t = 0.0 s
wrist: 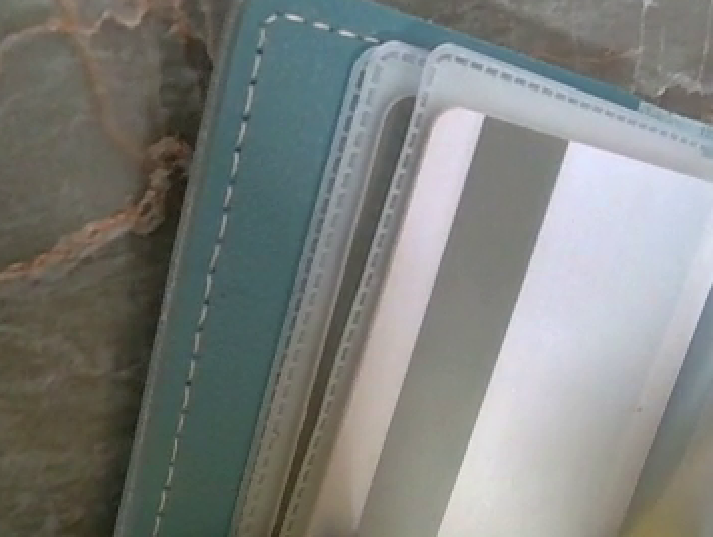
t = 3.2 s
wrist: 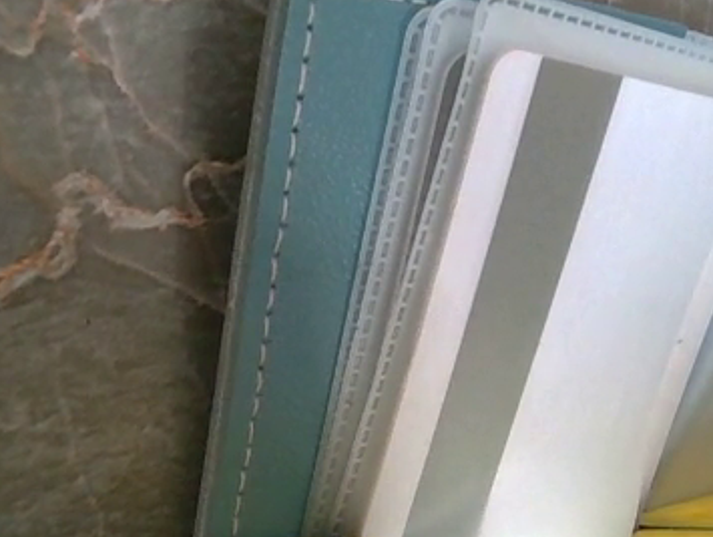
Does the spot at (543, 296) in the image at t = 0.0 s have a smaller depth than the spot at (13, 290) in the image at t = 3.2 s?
No.
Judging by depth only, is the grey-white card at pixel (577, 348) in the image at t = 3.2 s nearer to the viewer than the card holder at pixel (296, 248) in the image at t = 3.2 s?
No.
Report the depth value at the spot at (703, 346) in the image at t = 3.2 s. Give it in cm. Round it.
About 12 cm.
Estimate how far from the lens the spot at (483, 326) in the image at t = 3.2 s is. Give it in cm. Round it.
About 9 cm.
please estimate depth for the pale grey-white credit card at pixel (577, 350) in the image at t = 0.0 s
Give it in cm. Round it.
About 10 cm.
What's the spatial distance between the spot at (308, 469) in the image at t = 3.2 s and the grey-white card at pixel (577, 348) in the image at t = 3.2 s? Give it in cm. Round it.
About 4 cm.
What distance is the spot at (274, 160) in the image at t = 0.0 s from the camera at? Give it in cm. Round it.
About 8 cm.
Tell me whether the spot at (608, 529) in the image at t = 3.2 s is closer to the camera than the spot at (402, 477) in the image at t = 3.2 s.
No.
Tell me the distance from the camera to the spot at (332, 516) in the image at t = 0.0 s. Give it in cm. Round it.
About 9 cm.
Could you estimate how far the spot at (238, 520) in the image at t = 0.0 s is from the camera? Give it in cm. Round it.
About 9 cm.
